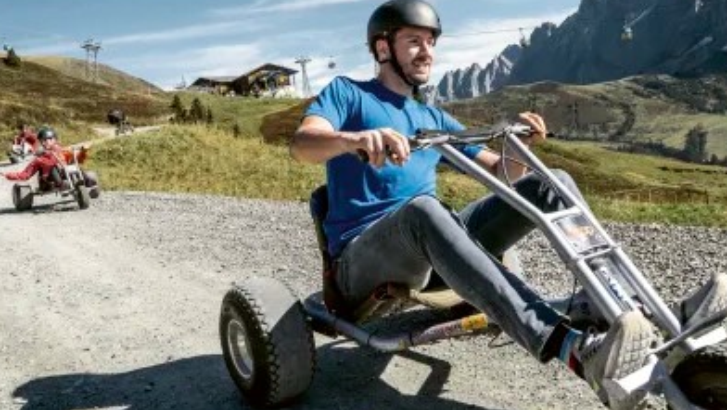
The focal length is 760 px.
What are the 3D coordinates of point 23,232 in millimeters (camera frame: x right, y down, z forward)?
(-7243, 581, 16421)

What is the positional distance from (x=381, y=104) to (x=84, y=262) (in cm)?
808

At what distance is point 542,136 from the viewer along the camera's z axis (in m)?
5.77

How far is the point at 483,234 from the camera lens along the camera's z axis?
5502mm

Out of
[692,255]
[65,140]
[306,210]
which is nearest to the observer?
[692,255]

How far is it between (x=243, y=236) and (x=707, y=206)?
15228 mm

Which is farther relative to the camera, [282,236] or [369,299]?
[282,236]

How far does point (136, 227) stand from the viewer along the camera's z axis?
16.2 metres

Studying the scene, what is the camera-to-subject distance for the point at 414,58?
18.9 feet

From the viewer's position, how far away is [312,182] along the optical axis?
27.9m

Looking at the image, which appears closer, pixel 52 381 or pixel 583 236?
pixel 583 236

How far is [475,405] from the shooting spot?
557 cm

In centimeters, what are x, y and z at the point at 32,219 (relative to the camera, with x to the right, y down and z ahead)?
(-810, 35, 1887)

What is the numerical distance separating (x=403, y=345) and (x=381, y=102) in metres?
1.84

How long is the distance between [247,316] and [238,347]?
498 millimetres

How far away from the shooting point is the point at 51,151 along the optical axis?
72.2 feet

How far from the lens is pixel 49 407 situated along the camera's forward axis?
19.9 feet

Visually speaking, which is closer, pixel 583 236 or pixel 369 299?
pixel 583 236

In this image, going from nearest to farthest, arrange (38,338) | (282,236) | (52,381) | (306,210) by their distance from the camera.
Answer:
(52,381) → (38,338) → (282,236) → (306,210)

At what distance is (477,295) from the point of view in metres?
4.47

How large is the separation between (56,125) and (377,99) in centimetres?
5712

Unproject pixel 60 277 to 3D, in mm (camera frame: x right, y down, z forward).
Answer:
(-4340, 1030, 11050)

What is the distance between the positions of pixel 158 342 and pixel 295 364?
8.88 ft
